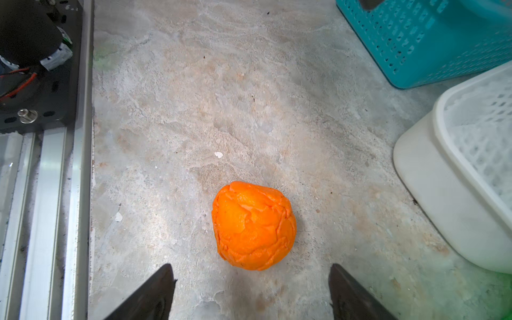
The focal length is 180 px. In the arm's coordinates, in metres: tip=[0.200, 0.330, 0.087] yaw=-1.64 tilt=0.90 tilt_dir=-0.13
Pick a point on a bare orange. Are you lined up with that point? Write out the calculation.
Bare orange: pixel (253, 225)
Spot straight below the gripper: (246, 269)
Error right in the picture ≈ 0.004 m
Error up in the picture ≈ 0.024 m
Picture right, in the arm's axes = (cos(yaw), sin(yaw)) = (cos(-1.64), sin(-1.64)) = (-0.069, -0.998)
Picture up, in the arm's axes = (-sin(yaw), cos(yaw)) = (0.998, -0.069)
Move = error right · picture right + error up · picture up = 0.004 · (-0.069, -0.998) + 0.024 · (0.998, -0.069) = (0.024, -0.006) m
Target = tip + move = (0.200, 0.330) + (0.024, -0.006) = (0.224, 0.324) m
Distance to move = √(0.024² + (-0.006)²) = 0.025 m
Lined up (within 0.02 m)? 0.025 ≥ 0.02, so no
